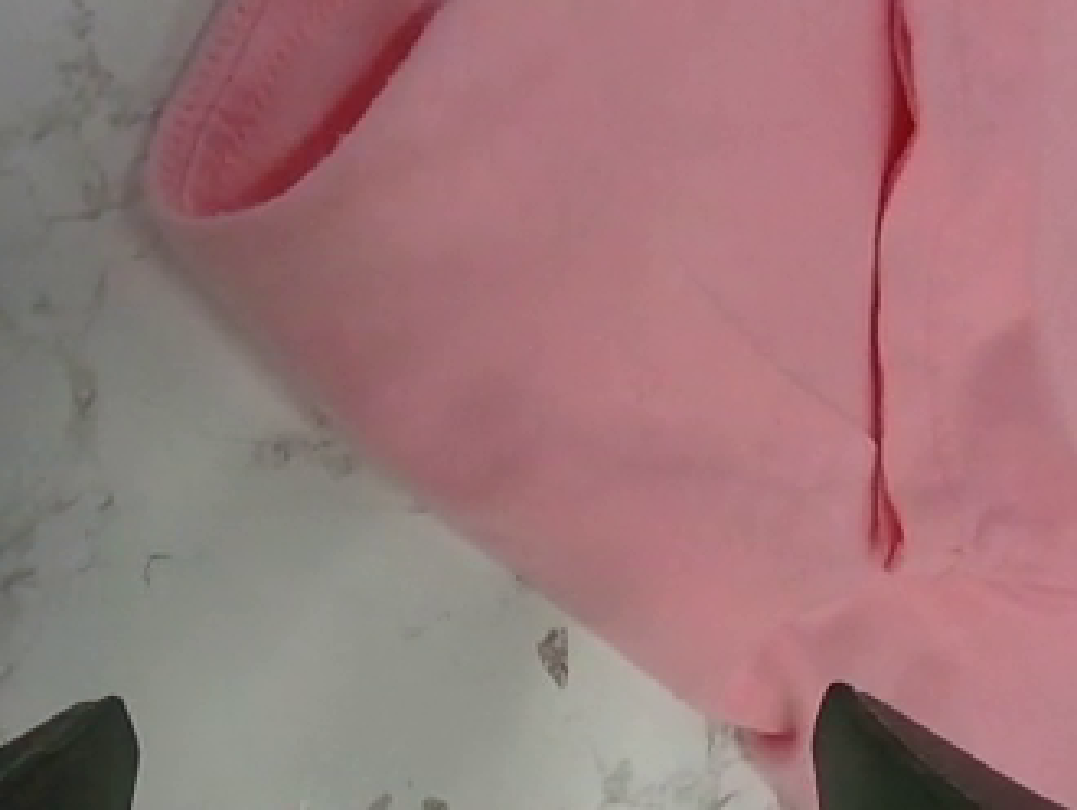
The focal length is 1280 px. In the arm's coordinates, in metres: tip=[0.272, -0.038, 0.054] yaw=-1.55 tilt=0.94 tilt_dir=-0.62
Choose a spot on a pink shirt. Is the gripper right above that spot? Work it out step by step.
Pink shirt: pixel (843, 210)
Spot straight below the gripper: (273, 663)
Error right in the picture ≈ 0.125 m
Error up in the picture ≈ 0.069 m
Picture right, in the arm's axes = (cos(yaw), sin(yaw)) = (cos(-1.55), sin(-1.55)) = (0.021, -1.000)
Picture up, in the arm's axes = (-sin(yaw), cos(yaw)) = (1.000, 0.021)
Move = error right × picture right + error up × picture up = 0.125 × (0.021, -1.000) + 0.069 × (1.000, 0.021) = (0.072, -0.124) m
Goal = tip + move = (0.272, -0.038) + (0.072, -0.124) = (0.344, -0.162) m
Length of the move = √(0.072² + (-0.124)²) = 0.143 m
Lined up (within 0.02 m)? 0.143 ≥ 0.02, so no
